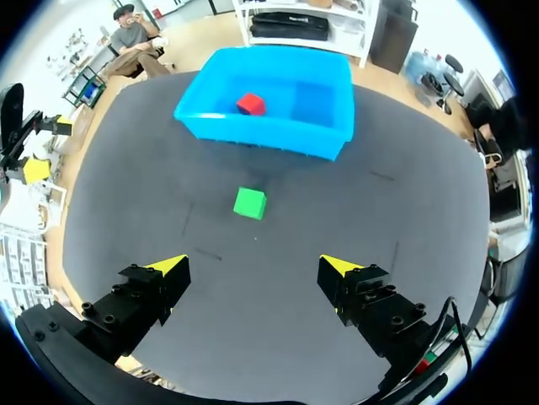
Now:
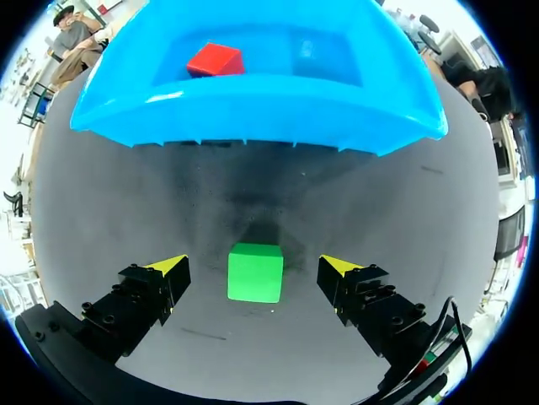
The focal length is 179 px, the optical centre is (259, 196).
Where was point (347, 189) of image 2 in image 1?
[308, 176]
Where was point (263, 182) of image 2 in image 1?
[264, 166]
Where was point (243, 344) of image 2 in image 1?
[231, 263]
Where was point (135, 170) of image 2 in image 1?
[198, 150]
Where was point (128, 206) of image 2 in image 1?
[188, 168]
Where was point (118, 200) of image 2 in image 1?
[182, 164]
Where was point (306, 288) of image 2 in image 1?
[277, 226]
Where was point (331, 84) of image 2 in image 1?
[285, 122]
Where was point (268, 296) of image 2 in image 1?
[253, 211]
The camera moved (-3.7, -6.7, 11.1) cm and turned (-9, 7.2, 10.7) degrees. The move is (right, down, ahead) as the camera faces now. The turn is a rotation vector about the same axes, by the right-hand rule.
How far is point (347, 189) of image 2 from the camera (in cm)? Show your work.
In image 1: (308, 176)
Lens distortion: too large to triangulate
Depth by eye ≈ 11.8 cm
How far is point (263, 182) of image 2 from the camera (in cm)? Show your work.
In image 1: (264, 166)
Lens distortion: small
With the camera's turn undone = (264, 166) rotated by (9, -7.2, -10.7) degrees = (233, 138)
Parallax in y = 138 − 182 = -44 px
Pixels from centre = 138 − 196 = -58 px
Depth = (focal length × move down − pixels from centre × move ahead) / parallax = (179 × (-6.7) − (-58) × 11.1) / (-44) = (-1199.3 − (-643.8)) / (-44) = -555.5 / (-44) = 12.6 cm
